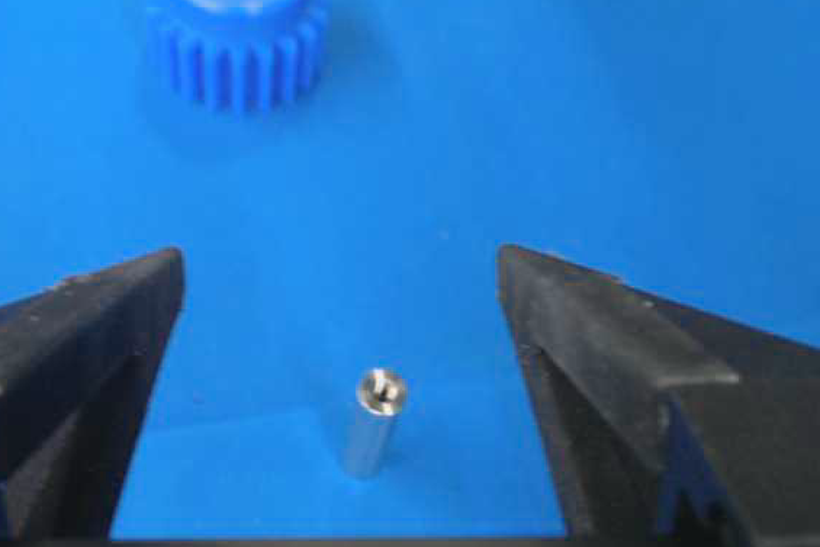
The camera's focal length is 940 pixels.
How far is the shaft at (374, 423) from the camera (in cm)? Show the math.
Real span ≈ 1.0 cm
Edge pixels: (354, 416), (392, 430)
Span in pixels = √((392 − 354)² + (430 − 416)²) = 40 px
Depth = focal length × real span / span in pixels = 940 × 1.0 / 40 = 23.5 cm
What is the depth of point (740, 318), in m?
0.30
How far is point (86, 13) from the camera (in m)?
0.36
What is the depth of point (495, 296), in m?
0.30
